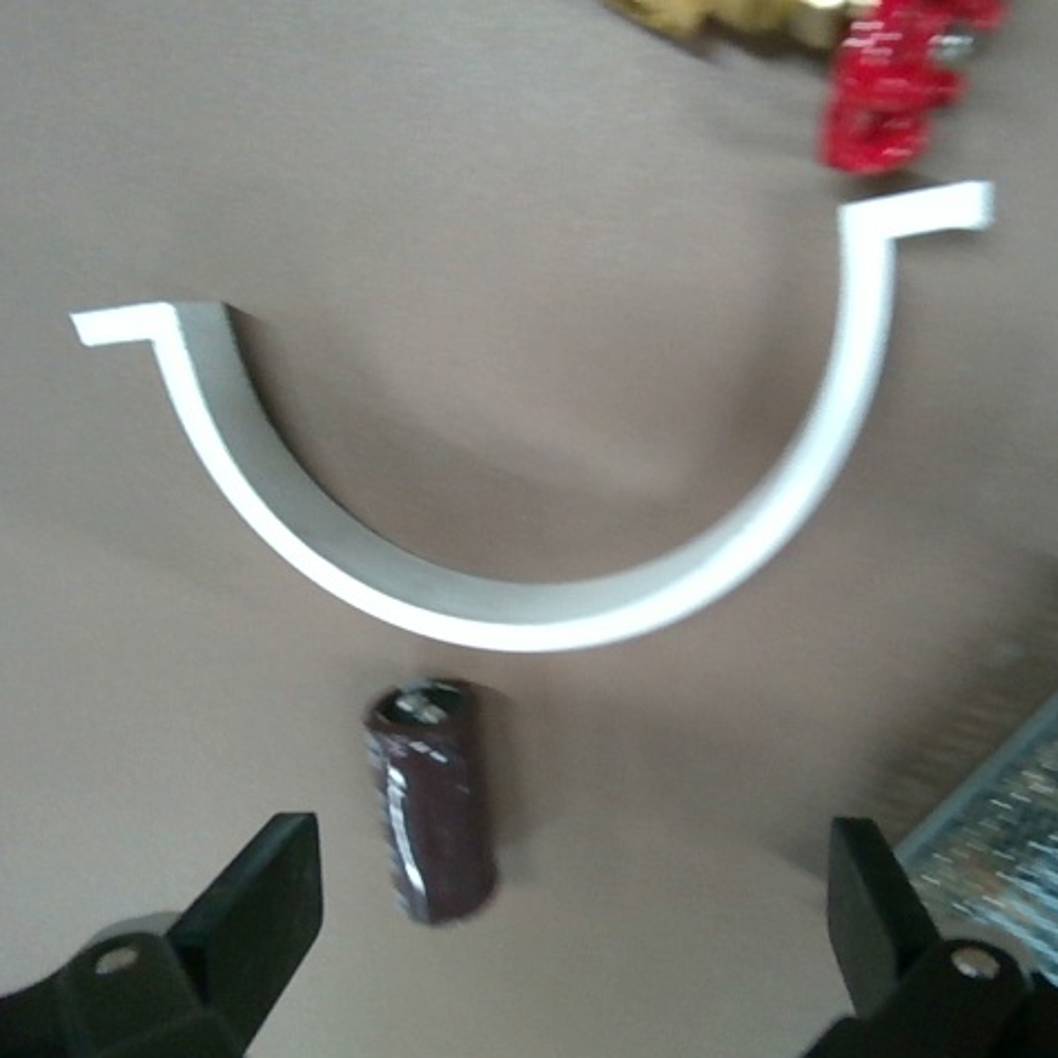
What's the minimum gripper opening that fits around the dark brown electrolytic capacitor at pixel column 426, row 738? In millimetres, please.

Something like 28 mm.

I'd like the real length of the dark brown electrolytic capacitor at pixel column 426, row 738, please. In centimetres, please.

Estimated 6.5 cm.

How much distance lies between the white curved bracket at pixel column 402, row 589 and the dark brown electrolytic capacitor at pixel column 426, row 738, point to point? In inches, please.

My estimate is 1.6 in.

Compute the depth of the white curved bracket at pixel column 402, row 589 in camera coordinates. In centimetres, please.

Its depth is about 21.4 cm.

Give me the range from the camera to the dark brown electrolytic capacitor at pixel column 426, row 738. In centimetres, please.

I'd estimate 22.4 cm.

